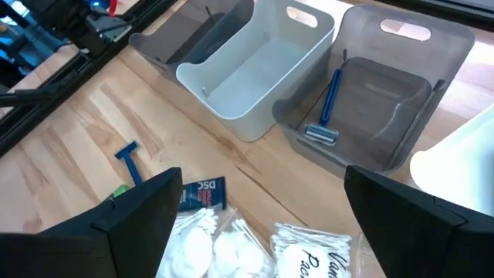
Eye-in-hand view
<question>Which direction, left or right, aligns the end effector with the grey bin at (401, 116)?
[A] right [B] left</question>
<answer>A</answer>
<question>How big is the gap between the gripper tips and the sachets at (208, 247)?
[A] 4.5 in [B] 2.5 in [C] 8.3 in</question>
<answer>C</answer>
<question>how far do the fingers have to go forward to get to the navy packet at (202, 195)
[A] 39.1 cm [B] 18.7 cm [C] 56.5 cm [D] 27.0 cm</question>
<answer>B</answer>
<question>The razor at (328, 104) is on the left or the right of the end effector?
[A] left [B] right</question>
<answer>B</answer>
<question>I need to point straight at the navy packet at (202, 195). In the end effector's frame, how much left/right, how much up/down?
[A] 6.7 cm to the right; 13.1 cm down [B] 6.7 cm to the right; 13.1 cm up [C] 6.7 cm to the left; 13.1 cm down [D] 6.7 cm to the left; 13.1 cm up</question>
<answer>C</answer>
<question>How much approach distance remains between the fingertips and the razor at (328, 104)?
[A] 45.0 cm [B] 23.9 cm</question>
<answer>B</answer>
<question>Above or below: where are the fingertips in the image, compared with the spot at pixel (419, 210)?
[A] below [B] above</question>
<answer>B</answer>
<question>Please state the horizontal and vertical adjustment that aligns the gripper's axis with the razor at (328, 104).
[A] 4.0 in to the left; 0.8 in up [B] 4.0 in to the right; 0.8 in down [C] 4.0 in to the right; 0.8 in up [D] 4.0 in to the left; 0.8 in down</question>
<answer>B</answer>
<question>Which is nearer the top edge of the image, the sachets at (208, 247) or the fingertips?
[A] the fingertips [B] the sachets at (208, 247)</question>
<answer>A</answer>
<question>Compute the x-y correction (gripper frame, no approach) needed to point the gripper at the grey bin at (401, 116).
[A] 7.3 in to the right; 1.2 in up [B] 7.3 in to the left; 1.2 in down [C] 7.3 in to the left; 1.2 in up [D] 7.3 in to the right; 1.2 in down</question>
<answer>D</answer>
